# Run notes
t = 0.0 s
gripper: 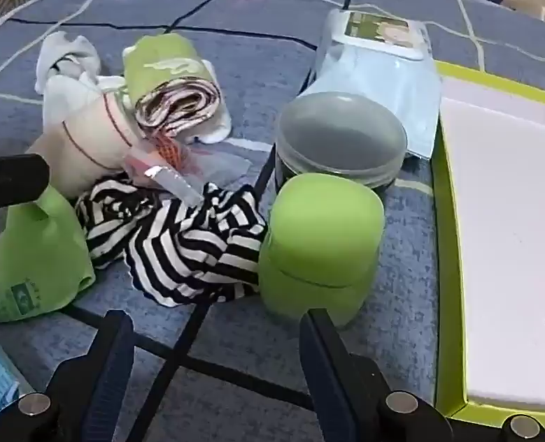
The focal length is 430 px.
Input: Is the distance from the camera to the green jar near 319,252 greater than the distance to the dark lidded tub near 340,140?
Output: no
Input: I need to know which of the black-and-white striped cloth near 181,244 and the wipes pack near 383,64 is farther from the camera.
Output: the wipes pack
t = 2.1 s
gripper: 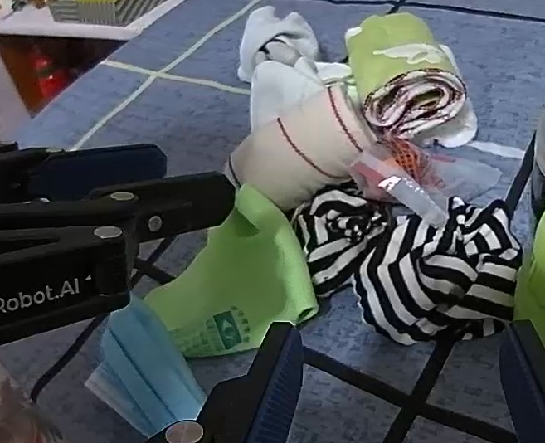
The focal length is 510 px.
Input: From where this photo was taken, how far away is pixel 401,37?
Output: 29.7 centimeters
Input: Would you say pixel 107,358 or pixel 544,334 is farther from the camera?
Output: pixel 107,358
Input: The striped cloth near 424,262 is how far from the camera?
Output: 20.0 centimeters
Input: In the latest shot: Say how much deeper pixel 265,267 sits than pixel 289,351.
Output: 12.8 centimeters
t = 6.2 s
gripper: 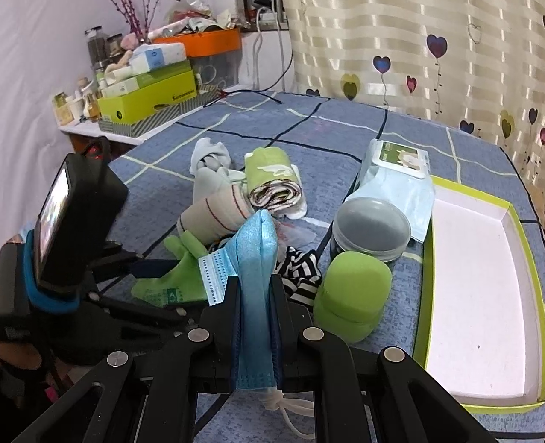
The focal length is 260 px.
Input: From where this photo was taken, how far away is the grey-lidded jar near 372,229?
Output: 21.4 centimeters
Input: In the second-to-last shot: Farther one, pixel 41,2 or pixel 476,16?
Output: pixel 41,2
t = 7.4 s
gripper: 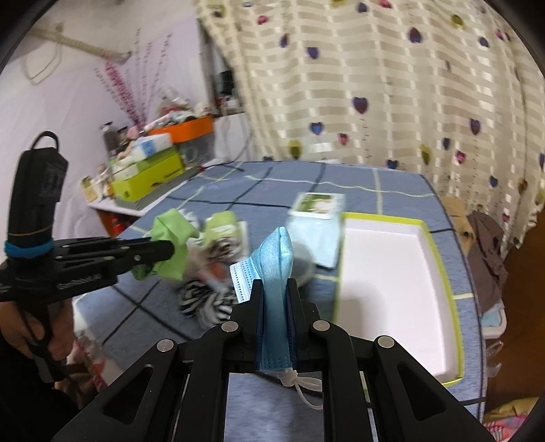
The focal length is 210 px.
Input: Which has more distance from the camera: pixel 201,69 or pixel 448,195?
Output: pixel 201,69
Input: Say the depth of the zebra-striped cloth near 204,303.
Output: 24.8 centimeters
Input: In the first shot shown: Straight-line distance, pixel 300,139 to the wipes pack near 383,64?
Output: 9.0 centimeters
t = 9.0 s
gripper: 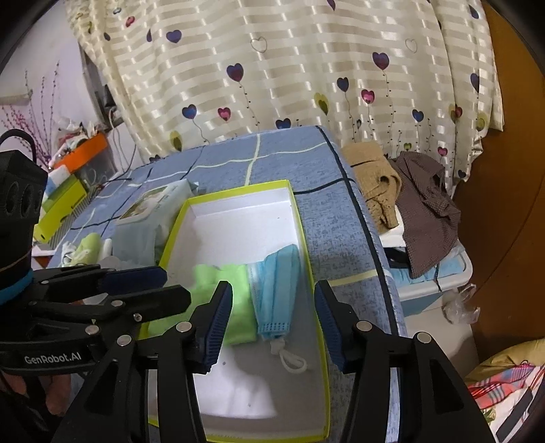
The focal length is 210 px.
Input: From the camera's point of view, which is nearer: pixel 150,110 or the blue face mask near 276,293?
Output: the blue face mask near 276,293
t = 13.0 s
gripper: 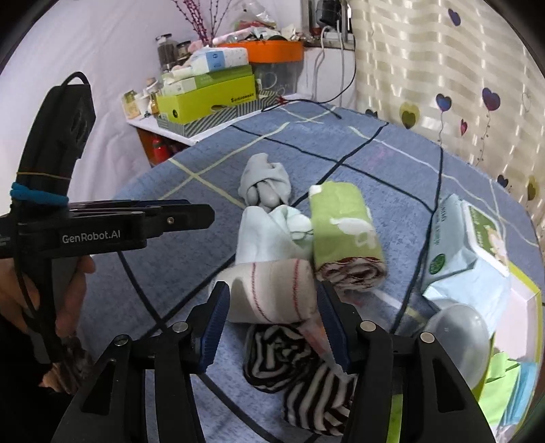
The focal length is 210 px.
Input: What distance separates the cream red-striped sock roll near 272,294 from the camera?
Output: 12.9 centimeters
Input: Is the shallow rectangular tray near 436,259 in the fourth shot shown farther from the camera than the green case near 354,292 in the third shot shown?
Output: yes
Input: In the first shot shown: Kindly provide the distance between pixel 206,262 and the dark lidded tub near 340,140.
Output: 9.3 centimeters
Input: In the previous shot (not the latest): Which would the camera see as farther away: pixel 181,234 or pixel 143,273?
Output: pixel 181,234
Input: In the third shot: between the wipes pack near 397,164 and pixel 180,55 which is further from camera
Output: pixel 180,55
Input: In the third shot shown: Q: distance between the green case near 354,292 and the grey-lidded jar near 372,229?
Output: 6.9 centimeters
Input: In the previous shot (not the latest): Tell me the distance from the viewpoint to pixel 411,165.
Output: 59.3 centimeters
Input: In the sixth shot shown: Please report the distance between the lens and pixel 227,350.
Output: 14.9 centimeters
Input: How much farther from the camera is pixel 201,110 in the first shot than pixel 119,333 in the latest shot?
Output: 11.7 centimeters
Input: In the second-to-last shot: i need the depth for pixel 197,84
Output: 49.0 centimeters
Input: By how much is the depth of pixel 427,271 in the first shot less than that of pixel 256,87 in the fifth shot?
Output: 28.7 centimeters
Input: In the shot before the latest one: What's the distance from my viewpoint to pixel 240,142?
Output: 53.0 centimeters
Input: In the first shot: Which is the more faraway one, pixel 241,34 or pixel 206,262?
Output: pixel 241,34
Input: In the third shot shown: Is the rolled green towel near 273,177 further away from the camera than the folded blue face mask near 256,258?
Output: yes
